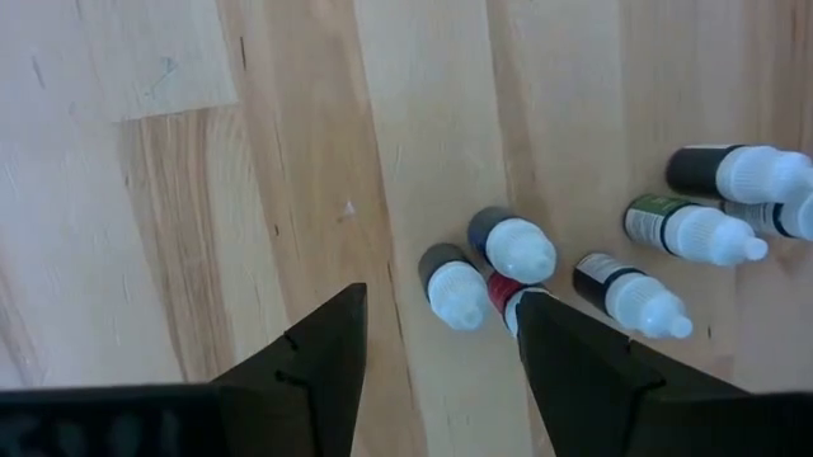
- Panning a tight window horizontally from the white cap @ (521, 251) toward the white-capped dropper bottle @ (687, 229): is that a pan to the right or left?
- right
- If the white cap @ (521, 251) were pushed sideways until it fit snugly against the white-capped dropper bottle @ (687, 229), which way would it travel in the photo, right or left?
- right
